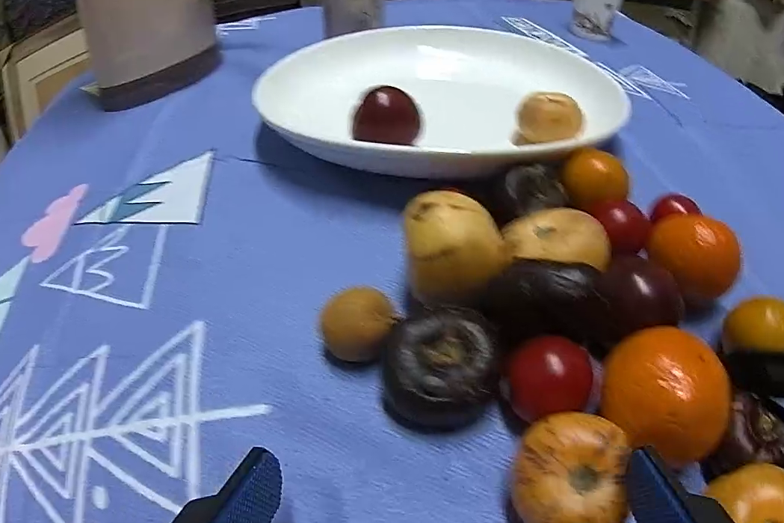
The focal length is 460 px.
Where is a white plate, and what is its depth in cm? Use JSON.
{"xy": [466, 80], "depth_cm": 34.3}
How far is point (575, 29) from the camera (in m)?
0.50
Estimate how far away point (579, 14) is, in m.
0.48
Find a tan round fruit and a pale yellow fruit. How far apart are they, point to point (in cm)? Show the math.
Tan round fruit: pixel (359, 316), depth ≈ 15.9 cm
Pale yellow fruit: pixel (454, 242), depth ≈ 16.0 cm
Difference across the image ≈ 4.2 cm
Depth difference = 16.0 - 15.9 = 0.1 cm
Straight-line distance = √(difference across the image² + depth difference²) = √(4.2² + 0.1²) = 4.2 cm
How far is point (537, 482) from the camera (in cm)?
12.0
